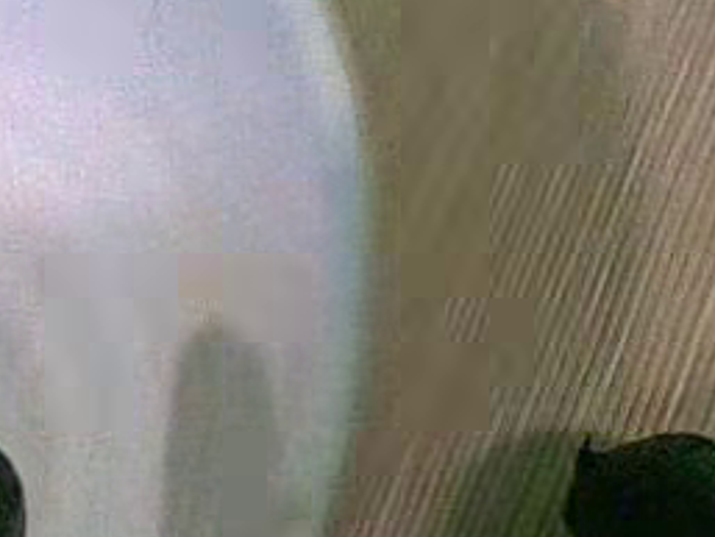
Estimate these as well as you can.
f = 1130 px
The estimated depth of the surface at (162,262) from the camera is 0.125 m.
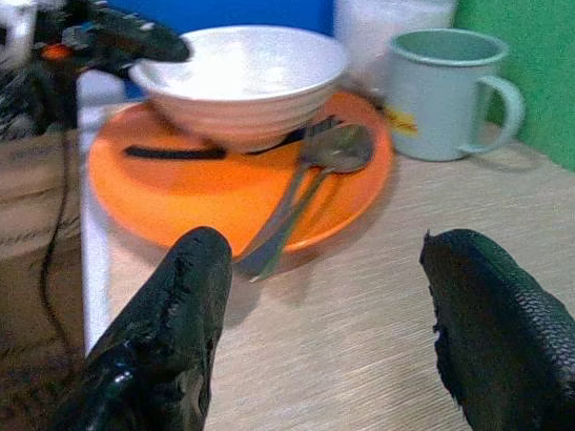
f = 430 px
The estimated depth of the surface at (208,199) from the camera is 0.286 m.
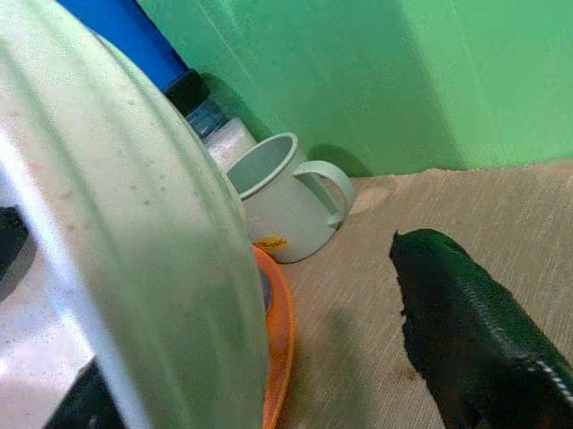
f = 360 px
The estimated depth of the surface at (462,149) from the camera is 0.247 m.
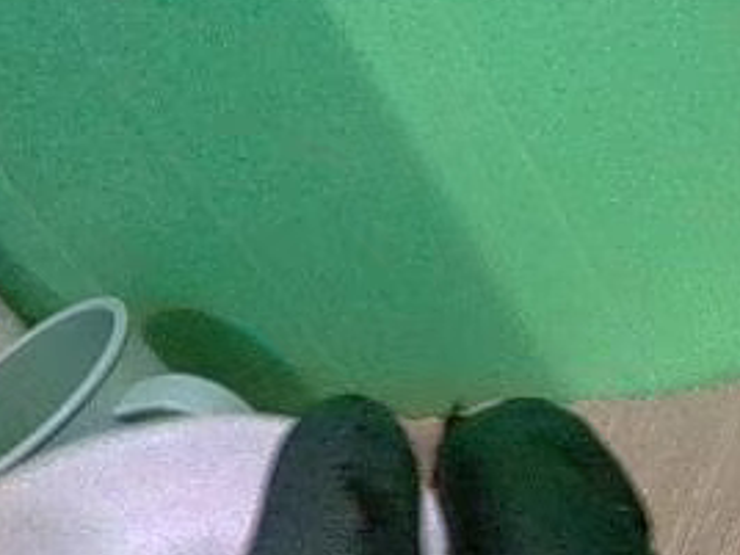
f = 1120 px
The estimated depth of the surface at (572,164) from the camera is 0.250 m.
